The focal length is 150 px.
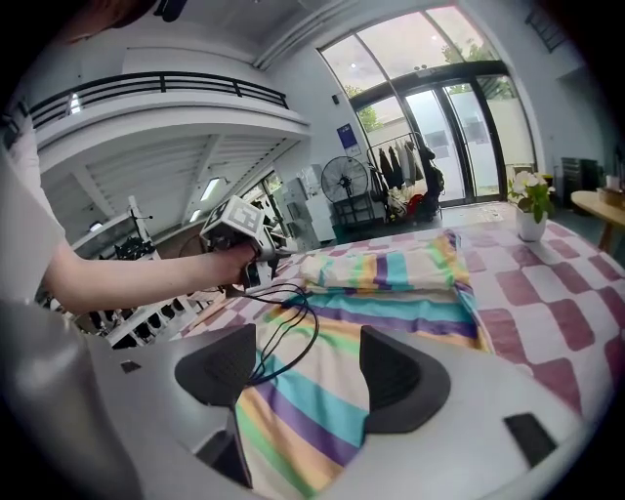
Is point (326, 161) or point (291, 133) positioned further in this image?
point (326, 161)

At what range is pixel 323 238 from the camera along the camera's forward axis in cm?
327.6

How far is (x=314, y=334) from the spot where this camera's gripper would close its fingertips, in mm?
133

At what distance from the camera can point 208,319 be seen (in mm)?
397

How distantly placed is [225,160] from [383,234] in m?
3.556

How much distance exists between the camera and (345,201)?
2930 mm

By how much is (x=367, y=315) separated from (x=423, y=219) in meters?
2.892

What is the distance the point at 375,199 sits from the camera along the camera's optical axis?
8.521ft

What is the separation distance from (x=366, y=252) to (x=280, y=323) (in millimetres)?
299

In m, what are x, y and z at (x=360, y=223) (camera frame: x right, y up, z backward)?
(1.104, 0.662, -2.946)

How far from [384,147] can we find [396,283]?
3087 mm

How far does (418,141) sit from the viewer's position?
187.2 centimetres

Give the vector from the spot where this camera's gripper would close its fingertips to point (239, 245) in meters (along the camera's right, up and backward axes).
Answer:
(-0.102, 0.068, -0.116)

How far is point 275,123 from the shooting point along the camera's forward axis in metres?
1.978

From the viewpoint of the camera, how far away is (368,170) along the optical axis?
2.461m

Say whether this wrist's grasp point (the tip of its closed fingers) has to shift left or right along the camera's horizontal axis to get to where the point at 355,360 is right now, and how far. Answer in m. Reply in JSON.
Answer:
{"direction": "right", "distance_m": 0.067}

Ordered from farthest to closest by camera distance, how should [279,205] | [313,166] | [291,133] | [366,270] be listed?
[279,205] → [313,166] → [291,133] → [366,270]

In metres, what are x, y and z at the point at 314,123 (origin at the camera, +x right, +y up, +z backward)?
(0.145, 2.803, -2.522)

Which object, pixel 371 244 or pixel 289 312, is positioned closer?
pixel 289 312

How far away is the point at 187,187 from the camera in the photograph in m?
2.719

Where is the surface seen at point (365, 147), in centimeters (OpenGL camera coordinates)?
(108.4, 201.5, -231.0)

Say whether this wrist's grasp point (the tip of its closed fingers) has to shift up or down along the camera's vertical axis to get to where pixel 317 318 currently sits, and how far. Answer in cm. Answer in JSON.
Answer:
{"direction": "down", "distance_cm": 6.1}

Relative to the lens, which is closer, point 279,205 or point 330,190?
point 330,190

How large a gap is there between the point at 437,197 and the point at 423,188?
1.169ft

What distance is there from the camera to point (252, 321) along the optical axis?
1.043 ft

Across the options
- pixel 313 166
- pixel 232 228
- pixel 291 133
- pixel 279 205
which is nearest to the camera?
pixel 232 228

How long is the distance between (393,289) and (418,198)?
283.6 cm
